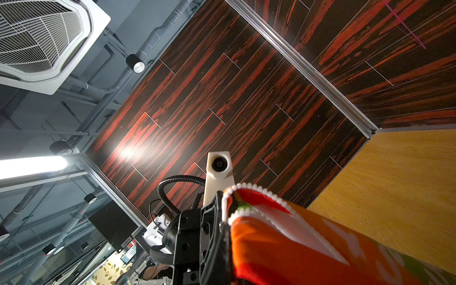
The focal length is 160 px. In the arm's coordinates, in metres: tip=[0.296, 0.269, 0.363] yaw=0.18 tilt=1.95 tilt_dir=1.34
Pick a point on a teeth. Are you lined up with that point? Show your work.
Teeth: at (263, 191)
Spot straight below the gripper: below the picture
Error right in the picture ≈ 0.029 m
Error up in the picture ≈ 0.016 m
Picture right, in the arm's axes = (cos(yaw), sin(yaw)) = (cos(0.18), sin(0.18)) = (0.984, 0.179)
Picture up, in the arm's axes = (-sin(yaw), cos(yaw)) = (-0.179, 0.984)
Move = error right × picture right + error up × picture up = 0.029 × (0.984, 0.179) + 0.016 × (-0.179, 0.984) = (0.026, 0.021) m
Goal = tip + move = (0.296, 0.269) + (0.026, 0.021) = (0.322, 0.290) m
Distance to move = √(0.026² + 0.021²) = 0.033 m
Lined up (within 0.02 m)? 0.033 ≥ 0.02, so no
